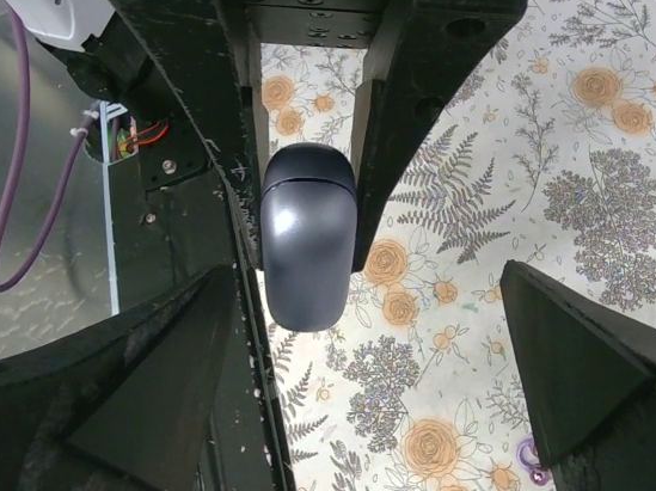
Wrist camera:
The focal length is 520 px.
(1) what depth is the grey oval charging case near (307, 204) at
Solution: It's 13.8 centimetres away.
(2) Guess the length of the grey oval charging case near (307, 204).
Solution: Approximately 5.7 centimetres.
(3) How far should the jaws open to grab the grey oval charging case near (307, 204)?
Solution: It measures about 2.5 centimetres.
